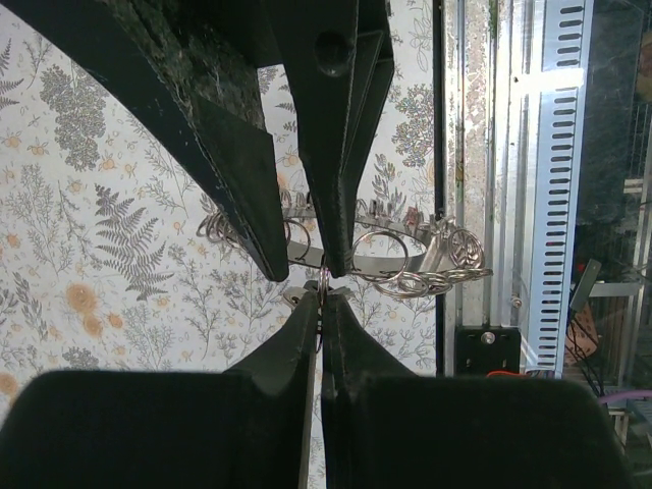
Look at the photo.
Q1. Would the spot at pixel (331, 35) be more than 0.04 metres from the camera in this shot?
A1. yep

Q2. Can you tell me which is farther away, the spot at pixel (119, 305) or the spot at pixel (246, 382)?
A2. the spot at pixel (119, 305)

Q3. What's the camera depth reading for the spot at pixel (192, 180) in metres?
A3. 0.459 metres

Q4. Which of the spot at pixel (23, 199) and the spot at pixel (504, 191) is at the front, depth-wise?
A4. the spot at pixel (504, 191)

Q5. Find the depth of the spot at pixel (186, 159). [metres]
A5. 0.105 metres

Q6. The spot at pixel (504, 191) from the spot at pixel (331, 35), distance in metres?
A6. 0.374 metres

